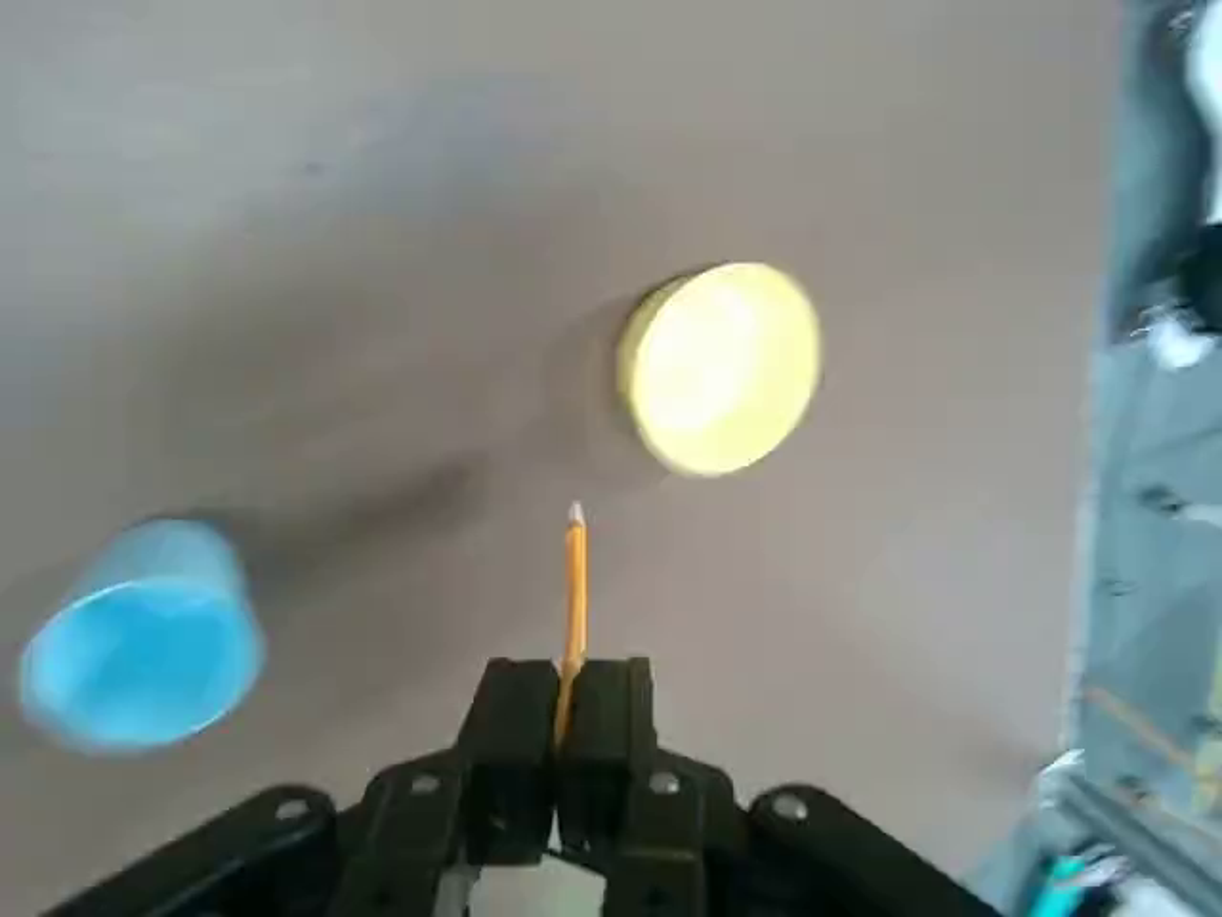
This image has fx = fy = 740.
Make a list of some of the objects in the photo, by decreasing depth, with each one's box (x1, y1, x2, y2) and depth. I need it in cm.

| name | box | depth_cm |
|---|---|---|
| yellow cup | [619, 262, 821, 476] | 45.1 |
| blue cup | [19, 520, 263, 751] | 35.1 |

